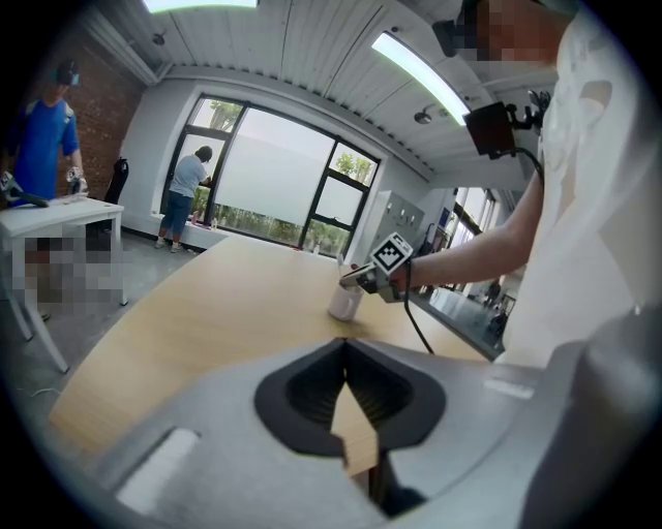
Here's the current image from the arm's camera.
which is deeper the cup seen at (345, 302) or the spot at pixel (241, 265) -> The spot at pixel (241, 265)
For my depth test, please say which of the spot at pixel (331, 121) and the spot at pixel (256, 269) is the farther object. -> The spot at pixel (331, 121)
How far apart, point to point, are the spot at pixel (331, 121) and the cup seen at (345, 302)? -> ~107.6 inches
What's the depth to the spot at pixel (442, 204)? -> ~125.6 inches
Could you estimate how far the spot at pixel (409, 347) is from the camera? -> ~15.3 inches
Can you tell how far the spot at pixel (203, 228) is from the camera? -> ~71.8 inches
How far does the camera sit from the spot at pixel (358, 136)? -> ~84.7 inches
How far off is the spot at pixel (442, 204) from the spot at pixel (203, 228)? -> ~186.2 inches
